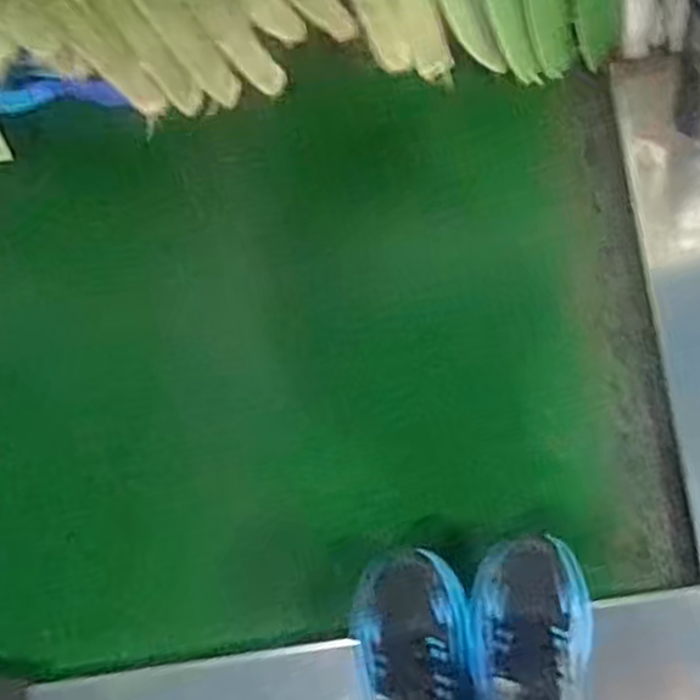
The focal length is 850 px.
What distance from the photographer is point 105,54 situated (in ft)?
2.788

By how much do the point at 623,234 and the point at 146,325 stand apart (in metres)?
0.515

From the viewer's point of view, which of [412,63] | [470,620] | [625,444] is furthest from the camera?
[412,63]

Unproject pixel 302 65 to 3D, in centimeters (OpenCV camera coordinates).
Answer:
(-4.4, -33.2, 104.1)

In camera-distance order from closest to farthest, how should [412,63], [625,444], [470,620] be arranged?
[470,620] < [625,444] < [412,63]

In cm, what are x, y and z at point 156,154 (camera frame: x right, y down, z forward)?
(-21.0, -22.7, 107.6)

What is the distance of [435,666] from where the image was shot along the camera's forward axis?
629 mm

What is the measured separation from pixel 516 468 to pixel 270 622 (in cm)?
26.4

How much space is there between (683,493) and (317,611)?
1.144 ft

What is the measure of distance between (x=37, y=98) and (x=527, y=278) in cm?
55.4

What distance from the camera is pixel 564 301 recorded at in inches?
32.18

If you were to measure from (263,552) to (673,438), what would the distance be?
1.310 feet

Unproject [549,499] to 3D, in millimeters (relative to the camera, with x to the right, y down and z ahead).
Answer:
(190, 142, 775)

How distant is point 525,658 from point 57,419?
53.3 centimetres

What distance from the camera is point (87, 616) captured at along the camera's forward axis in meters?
0.833

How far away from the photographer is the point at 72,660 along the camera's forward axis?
0.809m

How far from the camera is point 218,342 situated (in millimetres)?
955

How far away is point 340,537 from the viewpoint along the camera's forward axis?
82.4 cm

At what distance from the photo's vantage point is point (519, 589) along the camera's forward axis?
65.9cm

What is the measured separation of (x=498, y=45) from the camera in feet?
2.669

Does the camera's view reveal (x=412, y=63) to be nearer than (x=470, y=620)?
No

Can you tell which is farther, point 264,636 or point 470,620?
point 264,636

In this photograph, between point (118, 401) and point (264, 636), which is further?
point (118, 401)
